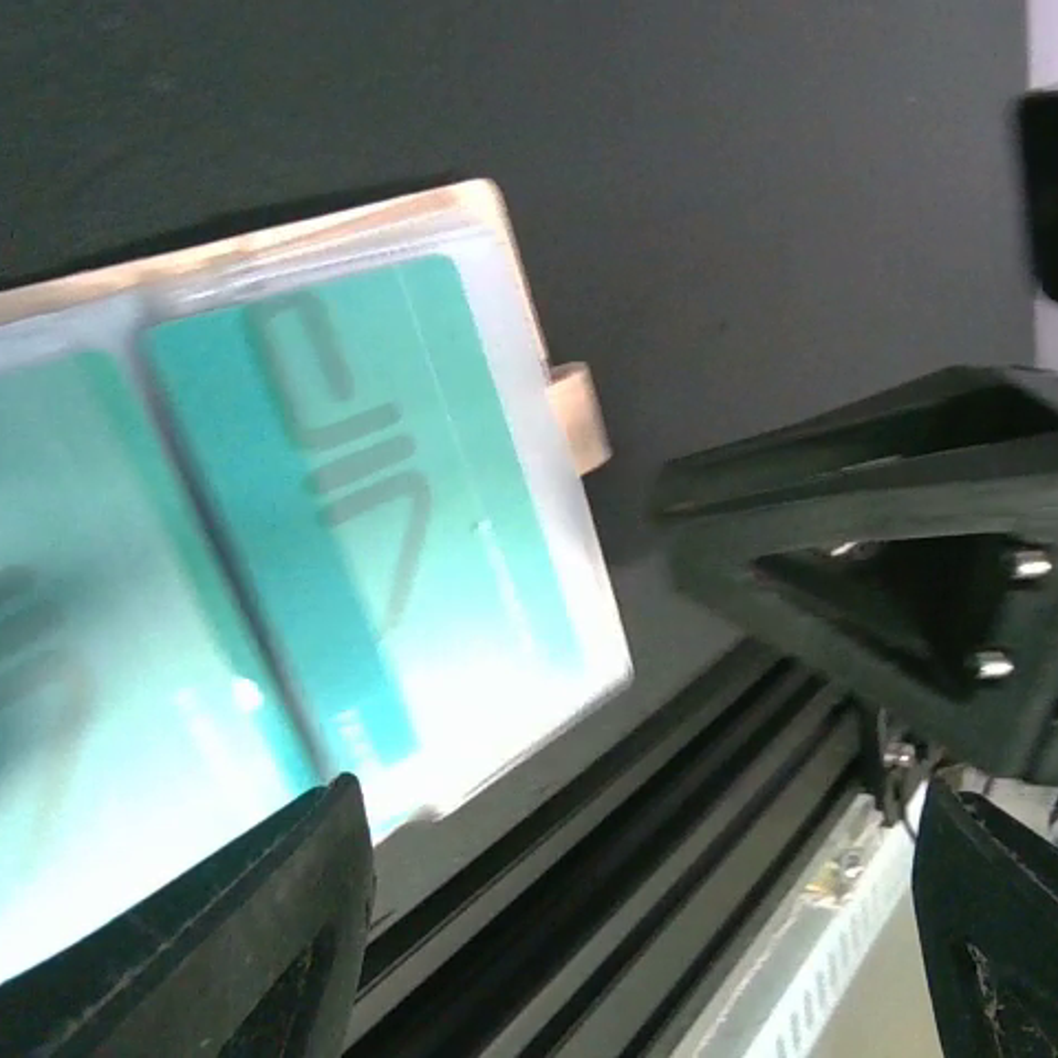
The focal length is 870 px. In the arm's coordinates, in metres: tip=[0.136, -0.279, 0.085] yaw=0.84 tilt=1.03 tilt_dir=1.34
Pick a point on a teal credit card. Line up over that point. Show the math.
Teal credit card: pixel (115, 732)
Where the gripper would land: (291, 741)
Offset right in the image ≈ -0.027 m
Offset up in the image ≈ 0.007 m
Image right, in the arm's axes = (cos(yaw), sin(yaw)) = (cos(0.84), sin(0.84)) = (0.667, 0.745)
Image up, in the arm's axes = (-sin(yaw), cos(yaw)) = (-0.745, 0.667)
Move = offset right × image right + offset up × image up = -0.027 × (0.667, 0.745) + 0.007 × (-0.745, 0.667) = (-0.023, -0.015) m
Target = tip + move = (0.136, -0.279) + (-0.023, -0.015) = (0.113, -0.294) m
Distance to move = √((-0.023)² + (-0.015)²) = 0.027 m
Lined up already (within 0.02 m)? 0.027 ≥ 0.02, so no
